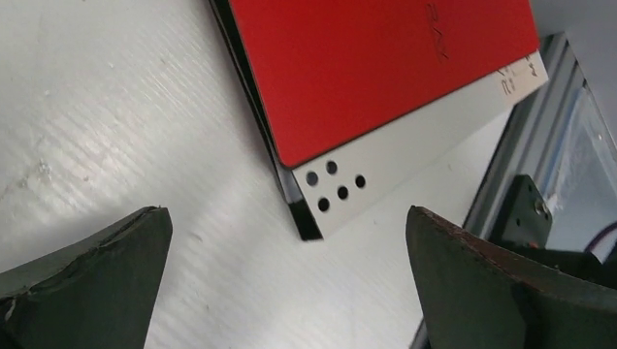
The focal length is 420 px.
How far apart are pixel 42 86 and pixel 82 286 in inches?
4.41

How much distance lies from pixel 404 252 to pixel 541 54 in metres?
0.34

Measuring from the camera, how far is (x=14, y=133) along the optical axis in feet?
0.51

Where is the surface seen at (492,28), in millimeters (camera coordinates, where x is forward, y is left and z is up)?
(343, -150, 118)

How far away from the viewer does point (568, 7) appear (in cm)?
46.9

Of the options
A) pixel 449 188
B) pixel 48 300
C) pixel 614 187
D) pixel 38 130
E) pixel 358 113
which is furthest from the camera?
pixel 614 187

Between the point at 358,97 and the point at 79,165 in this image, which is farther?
the point at 358,97

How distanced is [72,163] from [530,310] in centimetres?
16.6

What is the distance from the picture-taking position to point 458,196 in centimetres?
33.3

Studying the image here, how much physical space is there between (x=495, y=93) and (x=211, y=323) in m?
0.28

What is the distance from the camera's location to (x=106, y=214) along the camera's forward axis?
0.17 metres

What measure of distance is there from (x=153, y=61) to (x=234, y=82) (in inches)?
1.65

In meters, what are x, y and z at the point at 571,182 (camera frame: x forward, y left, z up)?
(0.469, -0.290, -0.009)

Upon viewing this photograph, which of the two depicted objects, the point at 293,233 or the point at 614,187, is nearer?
the point at 293,233

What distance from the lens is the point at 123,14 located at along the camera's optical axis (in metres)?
0.18

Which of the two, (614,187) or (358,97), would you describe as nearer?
(358,97)

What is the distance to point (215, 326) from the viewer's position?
0.661 feet

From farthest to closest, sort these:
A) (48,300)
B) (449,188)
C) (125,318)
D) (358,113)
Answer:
(449,188) > (358,113) > (125,318) > (48,300)

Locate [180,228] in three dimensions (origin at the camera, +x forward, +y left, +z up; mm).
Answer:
(194, 58, -25)

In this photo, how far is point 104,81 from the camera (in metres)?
0.18

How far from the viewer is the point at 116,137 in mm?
179

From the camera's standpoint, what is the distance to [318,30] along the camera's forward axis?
226 mm

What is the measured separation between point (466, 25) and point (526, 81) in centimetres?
9.6
